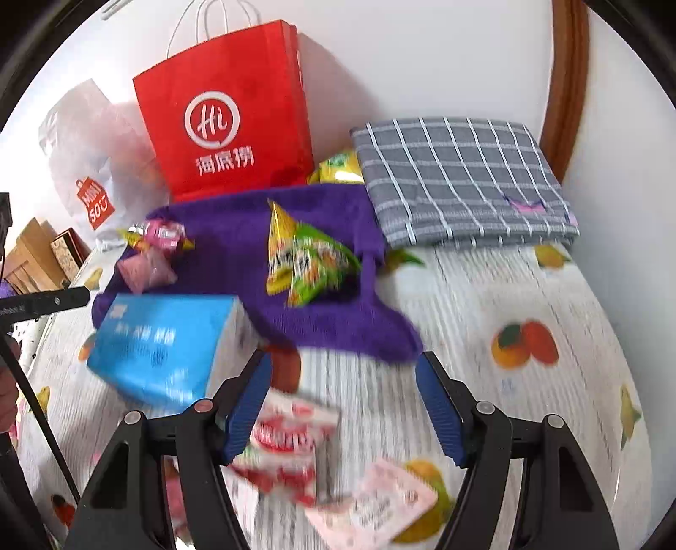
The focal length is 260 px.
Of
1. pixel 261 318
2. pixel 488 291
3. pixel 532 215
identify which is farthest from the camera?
pixel 532 215

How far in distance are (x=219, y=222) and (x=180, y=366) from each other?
265mm

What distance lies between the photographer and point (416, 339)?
20.4 centimetres

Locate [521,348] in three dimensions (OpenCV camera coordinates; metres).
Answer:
(0.162, 0.056, 0.194)

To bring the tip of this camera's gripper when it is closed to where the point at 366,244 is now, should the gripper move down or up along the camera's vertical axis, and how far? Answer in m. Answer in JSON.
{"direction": "up", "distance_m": 0.076}

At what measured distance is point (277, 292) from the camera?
0.829ft

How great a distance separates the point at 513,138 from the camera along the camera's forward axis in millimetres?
324

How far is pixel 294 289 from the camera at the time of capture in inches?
8.21

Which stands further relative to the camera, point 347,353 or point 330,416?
point 347,353

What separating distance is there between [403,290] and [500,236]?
150 millimetres

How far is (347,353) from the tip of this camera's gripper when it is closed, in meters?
0.081

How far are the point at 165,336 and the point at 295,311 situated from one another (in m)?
0.104

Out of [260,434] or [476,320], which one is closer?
[260,434]

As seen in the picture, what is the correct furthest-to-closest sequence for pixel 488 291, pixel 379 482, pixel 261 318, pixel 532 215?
pixel 532 215 → pixel 488 291 → pixel 261 318 → pixel 379 482

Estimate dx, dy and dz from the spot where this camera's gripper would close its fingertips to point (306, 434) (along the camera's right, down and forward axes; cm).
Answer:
(-2.6, 5.9, 2.1)

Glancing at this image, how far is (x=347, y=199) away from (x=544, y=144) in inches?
17.01

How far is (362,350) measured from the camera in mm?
203

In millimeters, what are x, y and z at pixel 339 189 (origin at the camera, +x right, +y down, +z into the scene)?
(-5, -129, 326)

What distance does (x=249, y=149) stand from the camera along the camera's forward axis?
0.295 m

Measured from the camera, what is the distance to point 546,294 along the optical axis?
0.231 metres

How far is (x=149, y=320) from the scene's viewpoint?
6.53 inches

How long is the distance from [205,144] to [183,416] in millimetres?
354

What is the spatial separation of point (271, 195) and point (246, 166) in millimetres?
56

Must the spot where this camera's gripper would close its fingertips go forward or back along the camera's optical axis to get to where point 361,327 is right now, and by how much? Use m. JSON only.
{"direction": "forward", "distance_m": 0.064}

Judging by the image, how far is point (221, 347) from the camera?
0.157m

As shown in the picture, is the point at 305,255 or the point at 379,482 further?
the point at 305,255

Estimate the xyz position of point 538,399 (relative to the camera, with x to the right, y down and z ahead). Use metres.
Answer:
(0.165, 0.095, 0.159)
